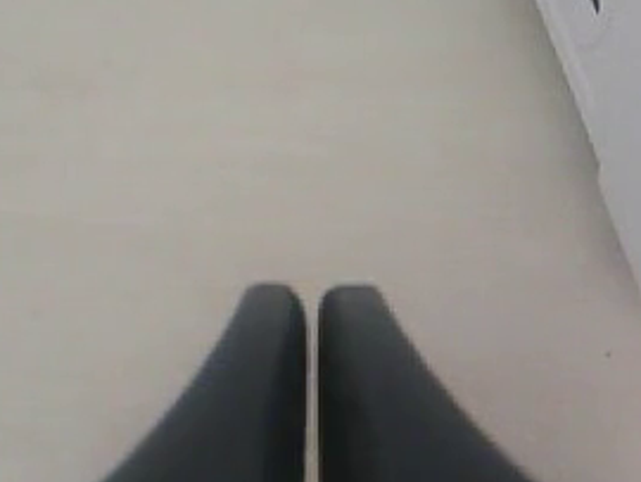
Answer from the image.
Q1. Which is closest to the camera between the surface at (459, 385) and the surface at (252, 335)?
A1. Pretty sure it's the surface at (252, 335).

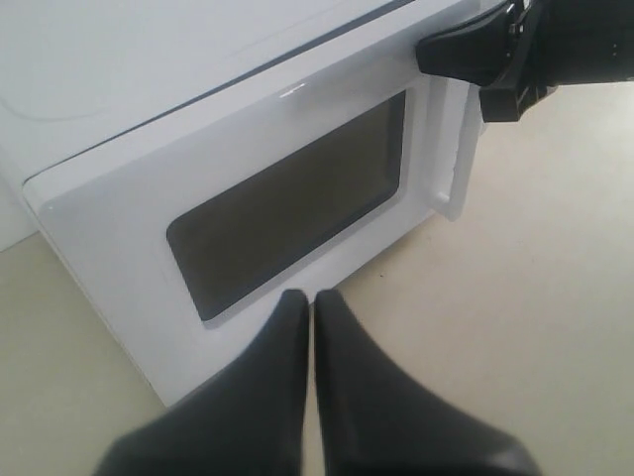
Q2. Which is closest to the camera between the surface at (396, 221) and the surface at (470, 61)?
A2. Pretty sure it's the surface at (470, 61).

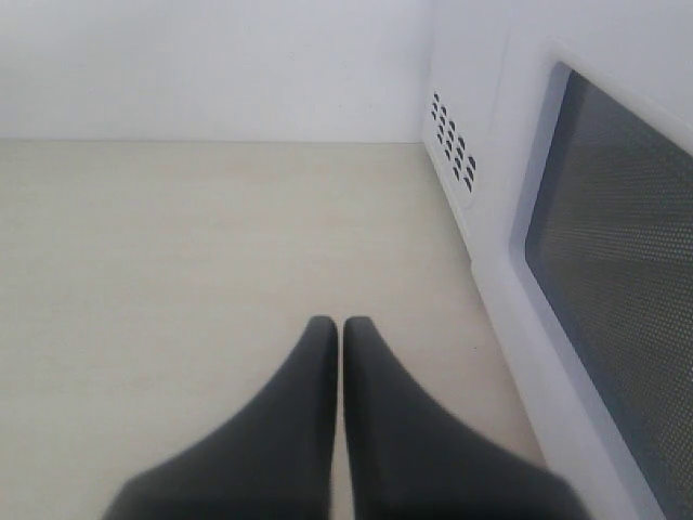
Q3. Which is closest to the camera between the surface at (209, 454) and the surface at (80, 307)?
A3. Pretty sure it's the surface at (209, 454).

